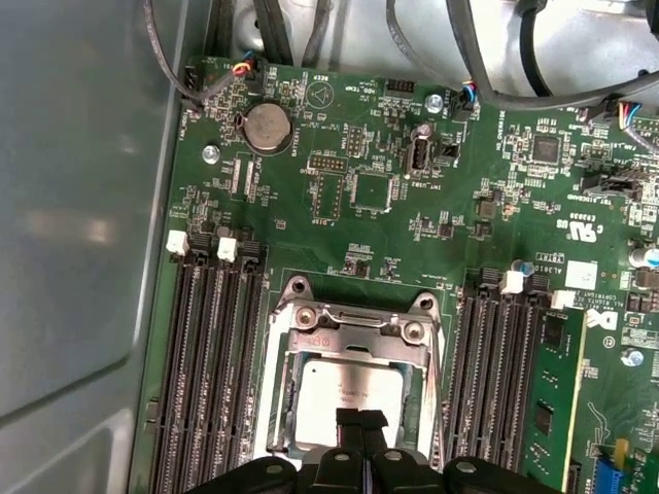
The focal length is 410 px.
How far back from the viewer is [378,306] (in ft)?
0.583

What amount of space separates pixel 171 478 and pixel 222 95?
0.557 ft

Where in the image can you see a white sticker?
(580, 274)

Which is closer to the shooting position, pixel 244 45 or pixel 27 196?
pixel 27 196

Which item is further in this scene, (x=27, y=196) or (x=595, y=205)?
(x=595, y=205)

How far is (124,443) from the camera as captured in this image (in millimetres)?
175

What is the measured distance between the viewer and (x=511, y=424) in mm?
173

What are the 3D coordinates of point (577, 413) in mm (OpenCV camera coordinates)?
(109, 71, 177)

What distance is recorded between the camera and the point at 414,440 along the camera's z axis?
0.175 m

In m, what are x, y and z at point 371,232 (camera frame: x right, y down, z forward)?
(0.018, -0.009, 0.179)

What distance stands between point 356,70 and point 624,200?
0.135 m

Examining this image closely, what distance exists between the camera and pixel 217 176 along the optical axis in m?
0.180

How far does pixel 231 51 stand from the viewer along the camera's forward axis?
19.7 cm

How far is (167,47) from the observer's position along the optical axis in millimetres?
164

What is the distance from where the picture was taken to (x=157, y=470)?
176mm

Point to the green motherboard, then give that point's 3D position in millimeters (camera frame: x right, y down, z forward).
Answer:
(339, 248), at (4, -2, 179)

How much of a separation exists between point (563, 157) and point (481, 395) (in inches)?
4.35

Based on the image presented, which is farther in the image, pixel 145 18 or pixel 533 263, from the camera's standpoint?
pixel 533 263
